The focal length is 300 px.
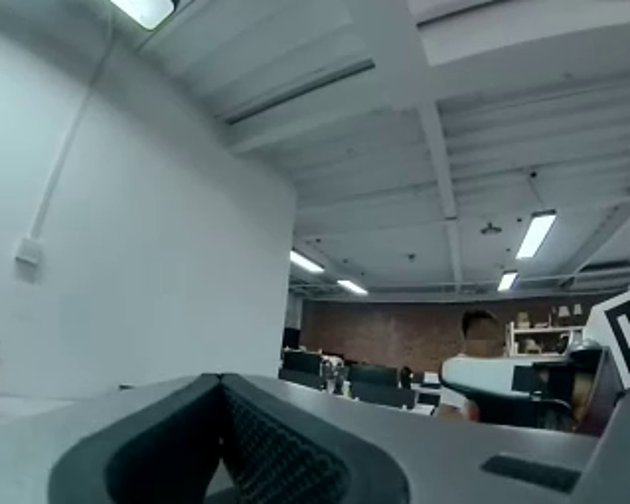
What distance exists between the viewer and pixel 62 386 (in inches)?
34.93

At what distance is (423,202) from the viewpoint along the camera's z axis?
3.121 m

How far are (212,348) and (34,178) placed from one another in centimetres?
137.0

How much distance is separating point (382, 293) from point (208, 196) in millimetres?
4694

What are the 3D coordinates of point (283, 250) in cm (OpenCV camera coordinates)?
(-26.3, -1.6, 255.6)

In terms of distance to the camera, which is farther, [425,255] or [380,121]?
[425,255]

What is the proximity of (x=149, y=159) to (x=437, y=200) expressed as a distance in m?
2.719

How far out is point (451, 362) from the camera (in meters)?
0.262

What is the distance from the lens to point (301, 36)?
1.360 metres

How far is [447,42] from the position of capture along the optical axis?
51.18 inches

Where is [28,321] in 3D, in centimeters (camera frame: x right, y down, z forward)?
(-106.4, 30.3, 78.5)

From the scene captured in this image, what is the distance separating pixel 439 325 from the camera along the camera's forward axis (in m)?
5.643

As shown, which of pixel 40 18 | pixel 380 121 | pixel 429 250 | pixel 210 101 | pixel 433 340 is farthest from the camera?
pixel 433 340

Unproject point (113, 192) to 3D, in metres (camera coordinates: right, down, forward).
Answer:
(-0.935, -0.279, 1.164)

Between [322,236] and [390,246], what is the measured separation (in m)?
1.025

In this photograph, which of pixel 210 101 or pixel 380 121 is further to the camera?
pixel 380 121

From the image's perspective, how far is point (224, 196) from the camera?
1914 mm

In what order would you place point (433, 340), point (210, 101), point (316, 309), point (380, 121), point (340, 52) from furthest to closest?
point (316, 309)
point (433, 340)
point (380, 121)
point (210, 101)
point (340, 52)

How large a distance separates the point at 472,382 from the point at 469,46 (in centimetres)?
158.9

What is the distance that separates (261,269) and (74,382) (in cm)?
150.3

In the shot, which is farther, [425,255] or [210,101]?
[425,255]

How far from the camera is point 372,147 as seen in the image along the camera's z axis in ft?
7.558

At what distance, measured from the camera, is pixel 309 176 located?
9.017 ft
